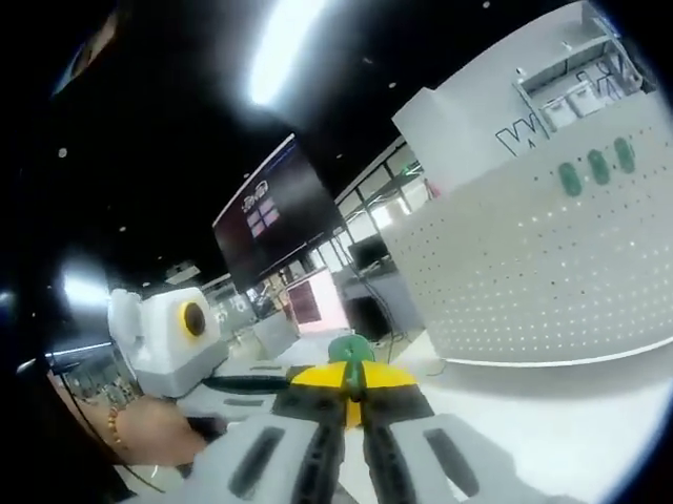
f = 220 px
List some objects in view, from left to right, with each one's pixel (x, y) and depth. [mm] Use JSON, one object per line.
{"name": "large black television", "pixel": [283, 208], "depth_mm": 668}
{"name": "black computer monitor", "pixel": [368, 251], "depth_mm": 3158}

